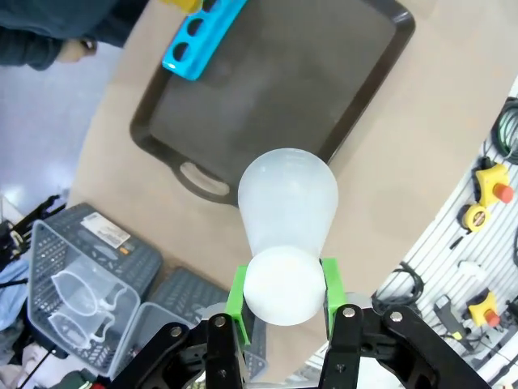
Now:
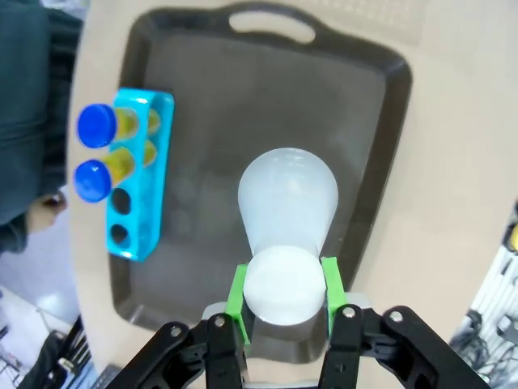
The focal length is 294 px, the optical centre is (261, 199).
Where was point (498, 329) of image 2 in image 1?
[436, 307]
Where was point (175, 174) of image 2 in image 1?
[234, 33]
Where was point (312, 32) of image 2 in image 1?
out of view
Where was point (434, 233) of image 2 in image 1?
[404, 148]
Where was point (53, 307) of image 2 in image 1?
[16, 198]
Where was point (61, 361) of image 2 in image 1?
[12, 234]
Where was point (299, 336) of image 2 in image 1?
hidden
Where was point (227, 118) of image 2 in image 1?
[286, 11]
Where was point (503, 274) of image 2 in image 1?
[451, 248]
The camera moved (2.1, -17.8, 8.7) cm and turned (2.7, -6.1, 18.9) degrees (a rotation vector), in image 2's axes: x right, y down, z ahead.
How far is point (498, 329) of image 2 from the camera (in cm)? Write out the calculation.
Match in image 1: (436, 307)
Lens distortion: too large to triangulate
Depth ≈ 48.5 cm
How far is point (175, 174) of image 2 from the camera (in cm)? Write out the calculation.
Match in image 1: (234, 33)
Lens distortion: too large to triangulate
Depth ≈ 31.2 cm
